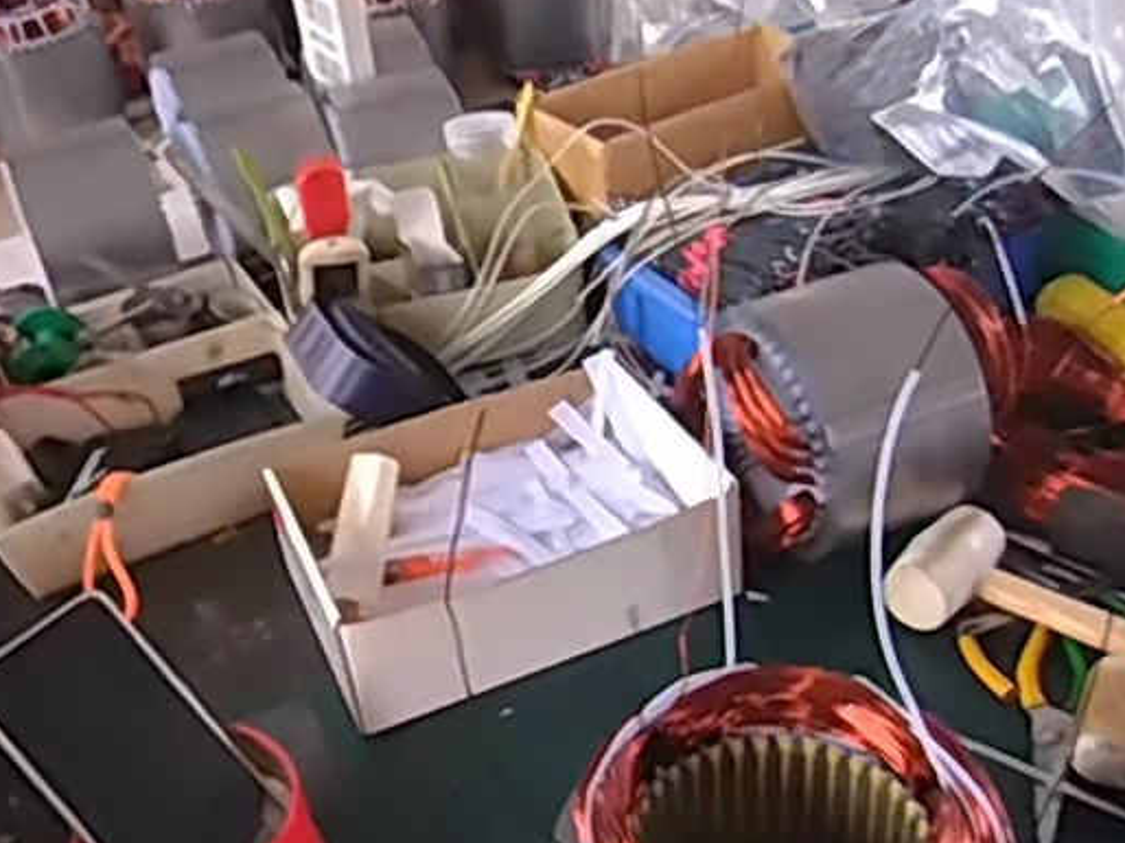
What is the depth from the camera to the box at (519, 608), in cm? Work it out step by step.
Edges: (304, 612), (711, 456)
True span across the line of sight ≈ 26.1 cm
Span in pixels = √((711 - 304)² + (612 - 456)²) = 436 px
Focal length ≈ 1280 px
Depth = focal length × true span / span in pixels = 1280 × 26.1 / 436 = 76.6 cm
